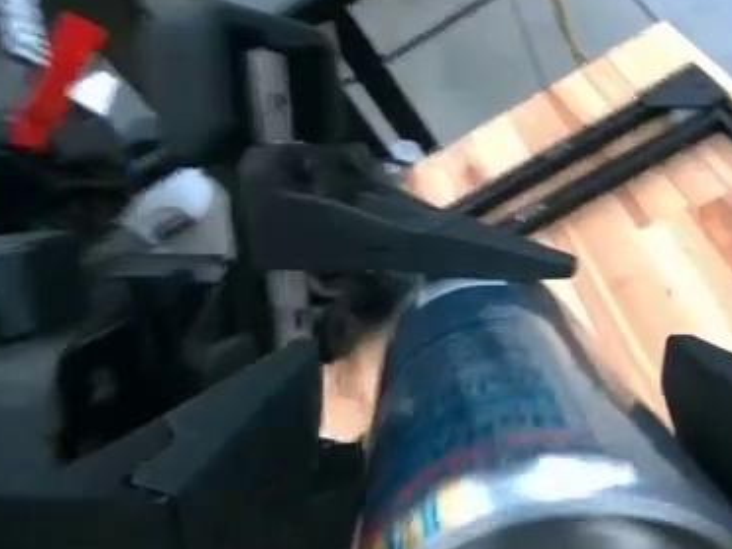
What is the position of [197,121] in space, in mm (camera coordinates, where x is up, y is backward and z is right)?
(40, -173, -44)

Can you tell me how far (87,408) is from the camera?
14.7 cm

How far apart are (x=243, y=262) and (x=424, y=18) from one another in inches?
105.29

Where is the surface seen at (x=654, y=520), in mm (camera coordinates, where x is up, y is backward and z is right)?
(-26, -64, 30)

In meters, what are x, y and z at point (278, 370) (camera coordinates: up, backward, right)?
(-0.014, -0.094, -0.012)

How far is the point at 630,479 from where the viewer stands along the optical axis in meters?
0.07

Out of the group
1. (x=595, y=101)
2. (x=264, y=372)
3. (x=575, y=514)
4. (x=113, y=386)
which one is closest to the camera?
(x=575, y=514)

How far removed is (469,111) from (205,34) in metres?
1.99

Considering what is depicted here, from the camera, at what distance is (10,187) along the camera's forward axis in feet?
0.70

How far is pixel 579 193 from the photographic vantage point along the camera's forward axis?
1.857 feet

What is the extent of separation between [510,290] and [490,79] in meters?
2.11

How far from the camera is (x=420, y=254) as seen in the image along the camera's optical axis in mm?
160

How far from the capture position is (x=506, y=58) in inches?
83.66

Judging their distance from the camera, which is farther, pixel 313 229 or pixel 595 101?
pixel 595 101

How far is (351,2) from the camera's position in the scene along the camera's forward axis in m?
0.85

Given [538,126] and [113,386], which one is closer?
[113,386]

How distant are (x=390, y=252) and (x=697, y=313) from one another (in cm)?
37.9

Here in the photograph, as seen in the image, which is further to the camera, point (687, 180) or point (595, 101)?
point (595, 101)

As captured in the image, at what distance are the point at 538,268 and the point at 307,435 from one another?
0.263 feet

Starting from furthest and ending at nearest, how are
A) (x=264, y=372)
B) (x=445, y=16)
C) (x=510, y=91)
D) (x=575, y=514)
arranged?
(x=445, y=16), (x=510, y=91), (x=264, y=372), (x=575, y=514)

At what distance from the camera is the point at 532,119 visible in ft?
2.17

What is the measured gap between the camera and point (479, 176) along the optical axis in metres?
0.65

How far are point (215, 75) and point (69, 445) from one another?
93mm
